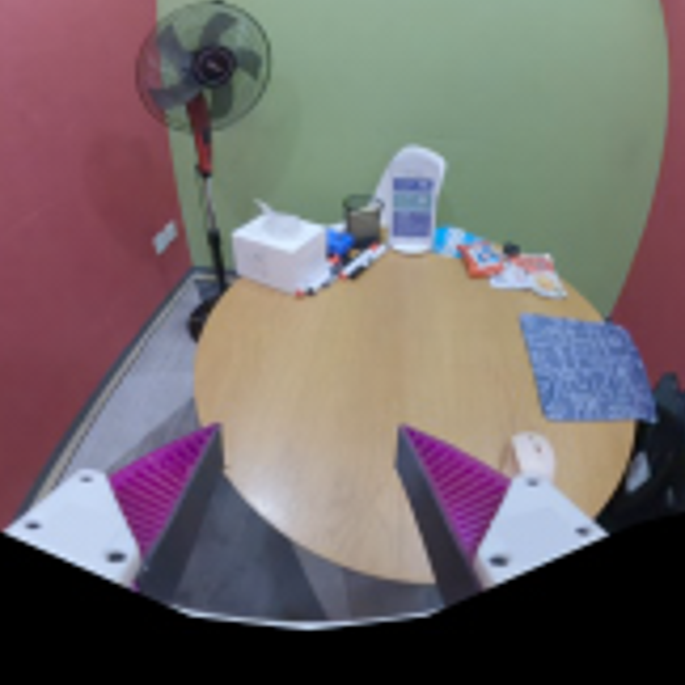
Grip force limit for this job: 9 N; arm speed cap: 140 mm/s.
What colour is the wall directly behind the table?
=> Green
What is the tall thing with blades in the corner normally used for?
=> Blowing air to cool people
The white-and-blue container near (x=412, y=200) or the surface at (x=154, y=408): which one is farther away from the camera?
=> The surface at (x=154, y=408).
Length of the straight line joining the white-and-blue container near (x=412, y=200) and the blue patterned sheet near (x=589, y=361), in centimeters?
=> About 48.7 centimetres.
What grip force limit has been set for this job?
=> The grip force limit is set to 9 N.
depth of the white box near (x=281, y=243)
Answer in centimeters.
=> About 63.5 centimetres.
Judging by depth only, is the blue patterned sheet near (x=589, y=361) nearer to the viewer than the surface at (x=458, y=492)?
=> No.
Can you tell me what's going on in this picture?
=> A gripper with two purple-ridged fingers faces a round wooden table holding a tissue box, a white bottle-shaped container, small packets and a blue patterned cloth, with a standing fan by the wall behind.
